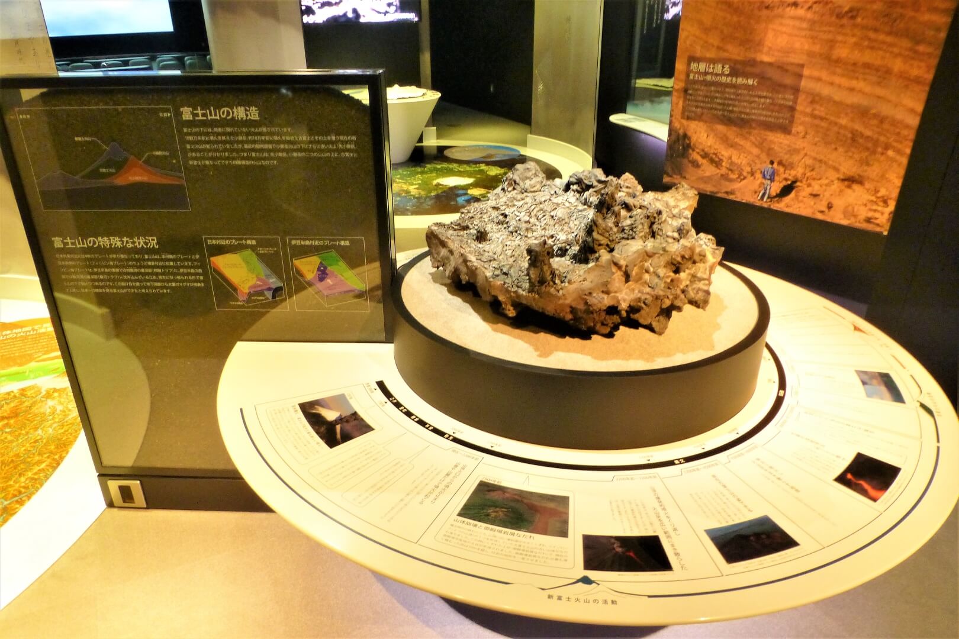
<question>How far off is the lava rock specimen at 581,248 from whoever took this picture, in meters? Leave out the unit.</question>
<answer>1.704</answer>
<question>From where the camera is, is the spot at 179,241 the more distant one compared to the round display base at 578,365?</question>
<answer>Yep</answer>
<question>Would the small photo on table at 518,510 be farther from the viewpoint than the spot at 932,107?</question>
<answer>Nope</answer>
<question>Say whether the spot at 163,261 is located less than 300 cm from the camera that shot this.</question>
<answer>Yep</answer>
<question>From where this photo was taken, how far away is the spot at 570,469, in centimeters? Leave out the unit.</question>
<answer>147.0</answer>
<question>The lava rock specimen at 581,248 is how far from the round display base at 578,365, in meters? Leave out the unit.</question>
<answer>0.306</answer>
